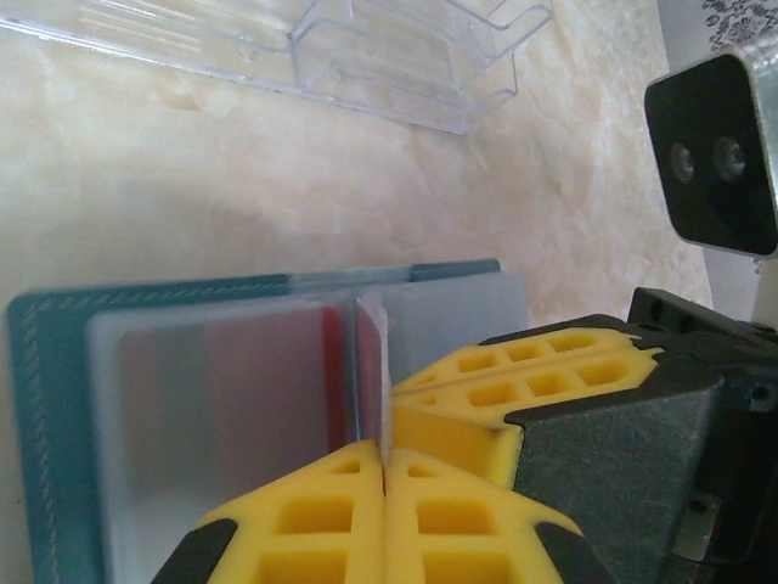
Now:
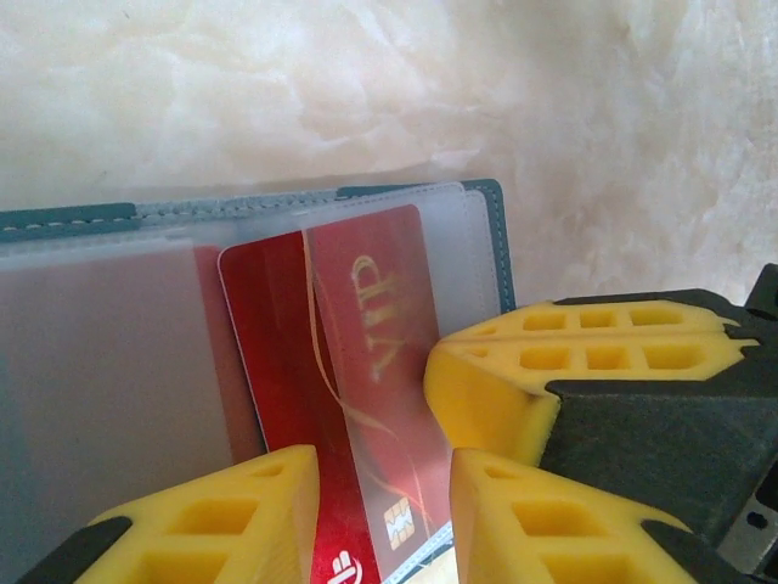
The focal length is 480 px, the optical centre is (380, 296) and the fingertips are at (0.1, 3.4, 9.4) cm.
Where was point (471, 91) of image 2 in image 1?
[475, 224]
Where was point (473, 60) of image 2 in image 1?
[475, 205]
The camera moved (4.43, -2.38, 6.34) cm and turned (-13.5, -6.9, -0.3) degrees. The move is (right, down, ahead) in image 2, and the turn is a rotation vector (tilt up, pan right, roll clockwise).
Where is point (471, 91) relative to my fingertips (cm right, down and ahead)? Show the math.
In image 1: (475, 224)
Lens distortion: small
Corrected for the turn = (475, 224) rotated by (13.5, 6.9, 0.3) degrees = (547, 98)
Disparity in x = 547 - 471 = 76 px
Pixels from centre = 547 - 380 = 167 px
Depth = (focal length · move right - pixels from centre · move ahead) / disparity = (480 · 4.43 - 167 · 6.34) / 76 = (2126.4 - 1058.78) / 76 = 1067.62 / 76 = 14.0 cm
Right of the camera = (x - centre x) · depth / focal length = (471 - 380) · 14.0 / 480 = 2.7 cm
Down from the camera = (y - centre y) · depth / focal length = (91 - 296) · 14.0 / 480 = -6.0 cm
From the fingertips = (right, down, depth) - fingertips = (2.7, -6.0, 14.0) - (0.1, 3.4, 9.4) = (2.6, -9.4, 4.6) cm
Is that point where the fingertips would close? no
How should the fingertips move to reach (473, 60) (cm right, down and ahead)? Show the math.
In image 1: (475, 205)
Lens distortion: small
Corrected for the turn = (475, 205) rotated by (13.5, 6.9, 0.3) degrees = (548, 75)
Disparity in x = 548 - 473 = 75 px
Pixels from centre = 548 - 380 = 168 px
Depth = (focal length · move right - pixels from centre · move ahead) / disparity = (480 · 4.43 - 168 · 6.34) / 75 = (2126.4 - 1065.12) / 75 = 1061.28 / 75 = 14.2 cm
Right of the camera = (x - centre x) · depth / focal length = (473 - 380) · 14.2 / 480 = 2.8 cm
Down from the camera = (y - centre y) · depth / focal length = (60 - 296) · 14.2 / 480 = -7.0 cm
From the fingertips = (right, down, depth) - fingertips = (2.8, -7.0, 14.2) - (0.1, 3.4, 9.4) = (2.7, -10.4, 4.8) cm
Is that point where the fingertips would close? no
